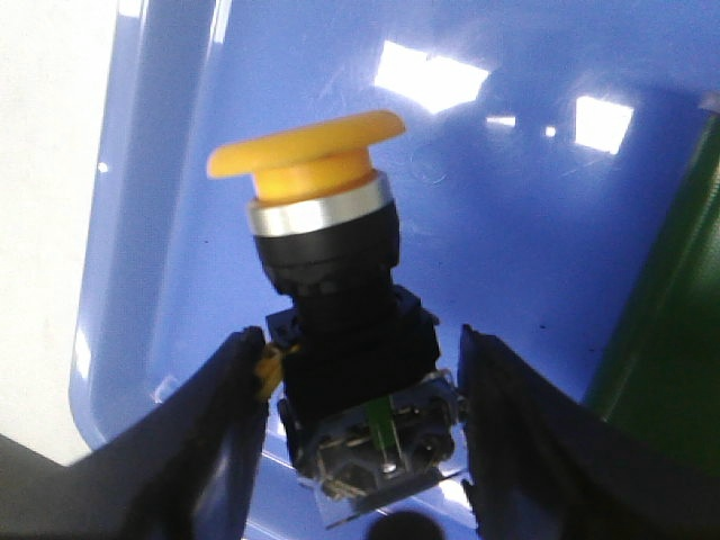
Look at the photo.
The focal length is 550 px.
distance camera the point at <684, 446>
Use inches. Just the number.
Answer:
6.3
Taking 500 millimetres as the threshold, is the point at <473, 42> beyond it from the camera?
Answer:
No
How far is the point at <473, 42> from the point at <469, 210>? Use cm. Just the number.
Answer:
6.4
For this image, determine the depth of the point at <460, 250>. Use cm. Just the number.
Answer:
22.8
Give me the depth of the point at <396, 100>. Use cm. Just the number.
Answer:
21.9
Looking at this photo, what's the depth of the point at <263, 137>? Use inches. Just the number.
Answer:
4.1
